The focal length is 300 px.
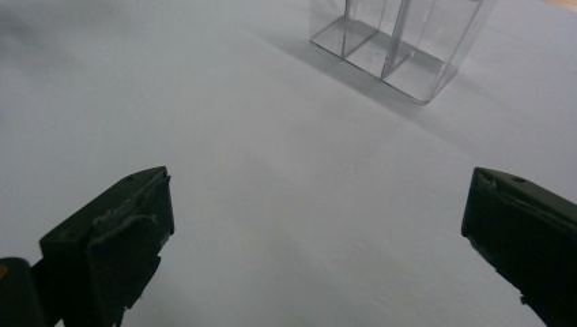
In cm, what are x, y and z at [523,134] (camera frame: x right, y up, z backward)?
(17.7, 2.2, -22.0)

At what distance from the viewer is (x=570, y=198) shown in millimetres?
192

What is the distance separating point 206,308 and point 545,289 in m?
0.156

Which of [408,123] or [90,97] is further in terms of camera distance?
[90,97]

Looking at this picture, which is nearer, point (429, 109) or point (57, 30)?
point (429, 109)

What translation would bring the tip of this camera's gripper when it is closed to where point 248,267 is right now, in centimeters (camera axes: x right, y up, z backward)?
(-3.3, -5.7, -6.6)

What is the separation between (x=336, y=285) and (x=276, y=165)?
3.53 inches

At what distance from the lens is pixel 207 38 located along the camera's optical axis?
0.297m

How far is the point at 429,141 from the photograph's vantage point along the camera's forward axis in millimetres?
221

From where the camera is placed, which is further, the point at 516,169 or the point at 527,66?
the point at 527,66

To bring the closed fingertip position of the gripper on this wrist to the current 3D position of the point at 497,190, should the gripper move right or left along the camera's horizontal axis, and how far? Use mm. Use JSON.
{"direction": "right", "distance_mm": 46}

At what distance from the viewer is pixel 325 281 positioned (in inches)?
6.80

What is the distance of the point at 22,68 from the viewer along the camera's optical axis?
285mm

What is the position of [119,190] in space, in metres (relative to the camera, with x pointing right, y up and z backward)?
(-0.042, -0.007, -0.073)

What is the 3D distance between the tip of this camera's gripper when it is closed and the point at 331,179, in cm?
9.8

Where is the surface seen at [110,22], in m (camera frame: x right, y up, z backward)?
(-0.193, 0.153, -0.319)

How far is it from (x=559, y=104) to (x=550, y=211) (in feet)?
0.782

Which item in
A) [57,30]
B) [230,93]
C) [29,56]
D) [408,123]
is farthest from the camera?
[57,30]

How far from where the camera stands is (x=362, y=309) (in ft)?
0.538

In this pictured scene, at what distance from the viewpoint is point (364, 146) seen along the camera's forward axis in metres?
0.221

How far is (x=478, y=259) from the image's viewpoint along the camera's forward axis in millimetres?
175

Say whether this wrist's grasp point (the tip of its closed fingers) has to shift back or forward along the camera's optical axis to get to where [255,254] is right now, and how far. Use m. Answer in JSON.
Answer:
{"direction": "forward", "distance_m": 0.071}

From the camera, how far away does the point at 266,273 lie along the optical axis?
0.580 feet

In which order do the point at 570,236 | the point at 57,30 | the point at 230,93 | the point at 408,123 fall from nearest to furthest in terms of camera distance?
the point at 570,236 → the point at 408,123 → the point at 230,93 → the point at 57,30

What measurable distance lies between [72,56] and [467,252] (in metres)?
0.377

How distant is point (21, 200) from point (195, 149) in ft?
0.416

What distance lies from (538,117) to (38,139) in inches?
15.61
